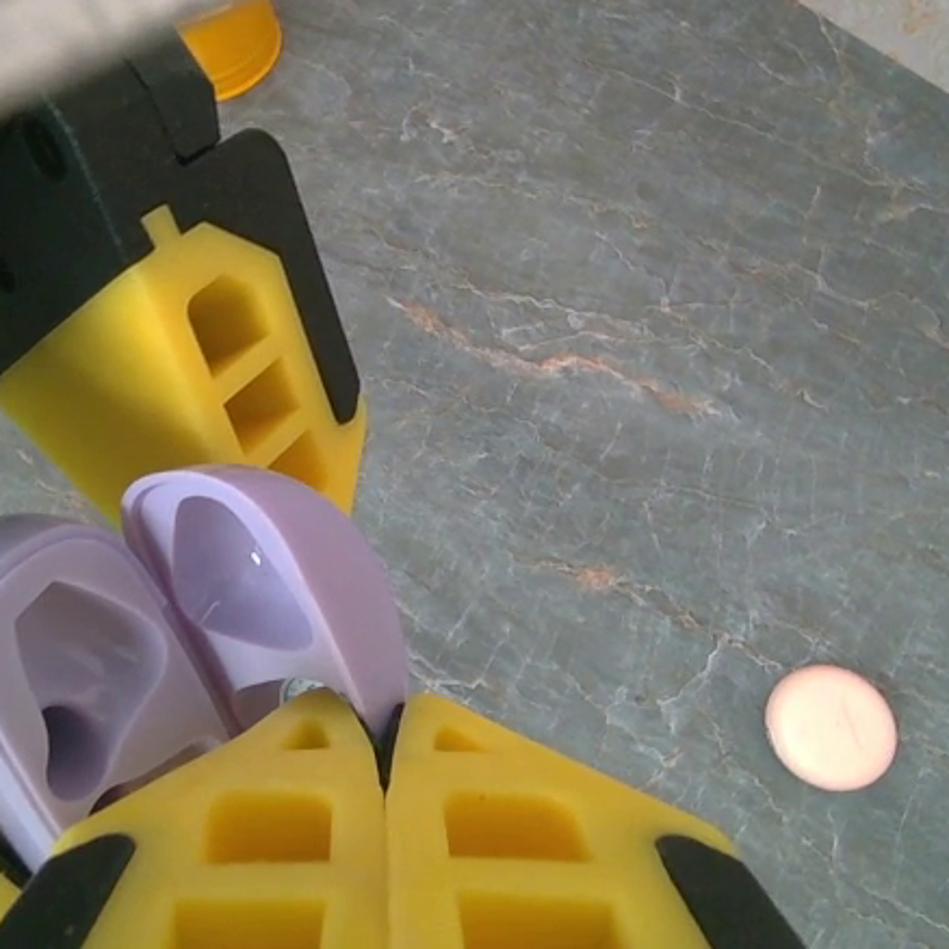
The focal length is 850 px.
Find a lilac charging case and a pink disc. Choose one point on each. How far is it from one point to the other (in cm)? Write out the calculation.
Lilac charging case: at (59, 661), depth ≈ 8.0 cm
Pink disc: at (833, 733), depth ≈ 34.4 cm
Difference across the image ≈ 23.6 cm
Depth difference = 34.4 - 8.0 = 26.4 cm
Total distance = sqrt(difference across the image^2 + depth difference^2) = sqrt(23.6^2 + 26.4^2) = 35.4 cm
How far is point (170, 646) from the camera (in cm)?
8.7
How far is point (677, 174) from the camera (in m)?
0.477
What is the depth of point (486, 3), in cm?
54.5
